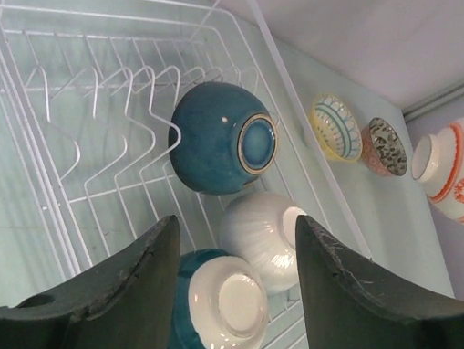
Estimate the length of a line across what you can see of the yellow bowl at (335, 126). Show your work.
Real size ≈ 12.0 cm
Edge pixels: (322, 94), (350, 162)
Apparent size = sqrt((350 - 322)^2 + (162 - 94)^2) = 74 px
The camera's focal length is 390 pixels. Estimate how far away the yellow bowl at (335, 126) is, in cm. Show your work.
Distance = focal length * real size / apparent size = 390 * 12.0 / 74 = 63.2 cm
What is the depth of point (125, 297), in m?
0.077
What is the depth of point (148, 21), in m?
0.510
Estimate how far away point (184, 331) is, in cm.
31.8
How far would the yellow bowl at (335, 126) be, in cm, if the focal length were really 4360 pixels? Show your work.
Distance = focal length * real size / apparent size = 4360 * 12.0 / 74 = 707.0 cm
